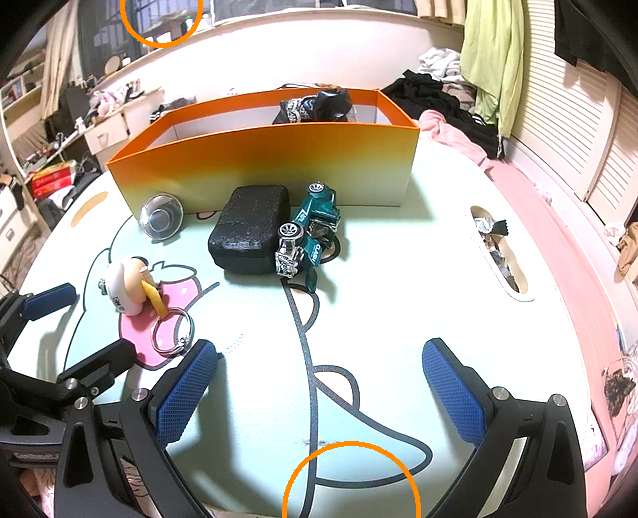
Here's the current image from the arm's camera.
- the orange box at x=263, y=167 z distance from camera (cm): 15
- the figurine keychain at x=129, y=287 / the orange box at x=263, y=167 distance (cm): 11
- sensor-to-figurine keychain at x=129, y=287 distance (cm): 11
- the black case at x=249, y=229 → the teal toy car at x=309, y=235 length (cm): 3
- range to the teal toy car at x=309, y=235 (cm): 13
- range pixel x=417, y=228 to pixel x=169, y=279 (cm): 18
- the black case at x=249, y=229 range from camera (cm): 13
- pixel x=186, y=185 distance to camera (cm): 16
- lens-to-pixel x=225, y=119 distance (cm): 22
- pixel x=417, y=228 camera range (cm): 17
